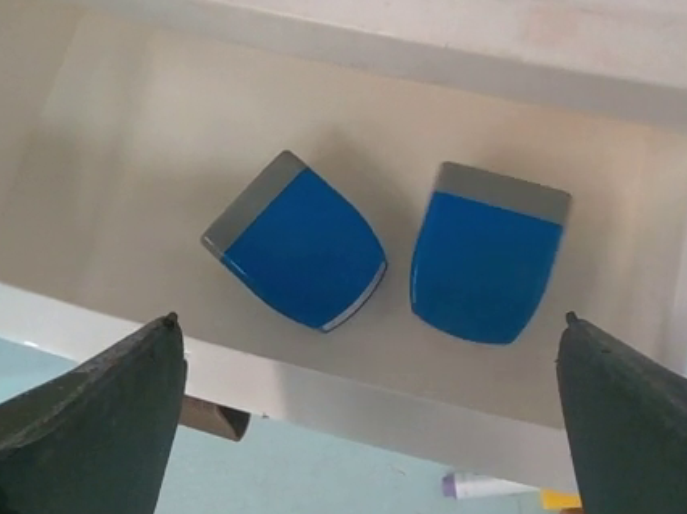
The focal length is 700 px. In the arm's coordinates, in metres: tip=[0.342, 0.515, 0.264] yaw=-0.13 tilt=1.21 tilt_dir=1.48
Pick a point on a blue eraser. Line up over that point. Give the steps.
Blue eraser: at (294, 242)
Spot straight below the gripper: (397, 380)
Gap right in the picture ≈ -0.032 m
Gap up in the picture ≈ 0.041 m
Picture right, in the arm's axes = (cos(yaw), sin(yaw)) = (cos(-0.13), sin(-0.13)) = (0.992, -0.130)
Picture up, in the arm's axes = (-sin(yaw), cos(yaw)) = (0.130, 0.992)
Move = gap right * picture right + gap up * picture up = -0.032 * (0.992, -0.130) + 0.041 * (0.130, 0.992) = (-0.026, 0.045) m
Target = tip + move = (0.342, 0.515) + (-0.026, 0.045) = (0.316, 0.560) m
Distance to move = sqrt((-0.026)^2 + 0.045^2) = 0.052 m
Lined up before moving (within 0.02 m)? 0.052 >= 0.02, so no
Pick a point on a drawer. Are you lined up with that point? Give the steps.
Drawer: at (66, 129)
Spot straight below the gripper: (397, 380)
Gap right in the picture ≈ -0.128 m
Gap up in the picture ≈ 0.097 m
Picture right, in the arm's axes = (cos(yaw), sin(yaw)) = (cos(-0.13), sin(-0.13)) = (0.992, -0.130)
Picture up, in the arm's axes = (-sin(yaw), cos(yaw)) = (0.130, 0.992)
Move = gap right * picture right + gap up * picture up = -0.128 * (0.992, -0.130) + 0.097 * (0.130, 0.992) = (-0.114, 0.113) m
Target = tip + move = (0.342, 0.515) + (-0.114, 0.113) = (0.228, 0.628) m
Distance to move = sqrt((-0.114)^2 + 0.113^2) = 0.161 m
Lined up (within 0.02 m)? 0.161 >= 0.02, so no
